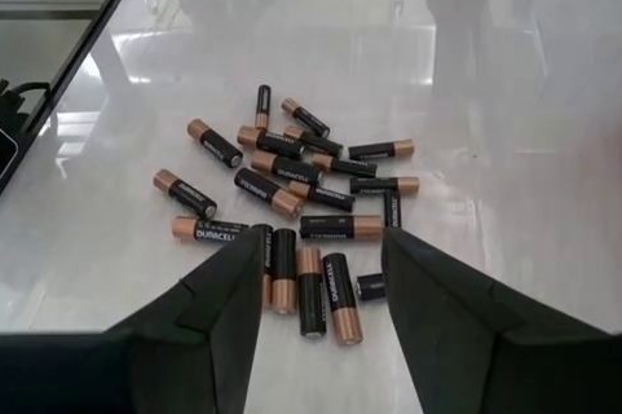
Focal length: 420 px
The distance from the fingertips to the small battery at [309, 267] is 13.0 centimetres.
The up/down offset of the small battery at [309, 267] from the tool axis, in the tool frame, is 7.2 centimetres down.
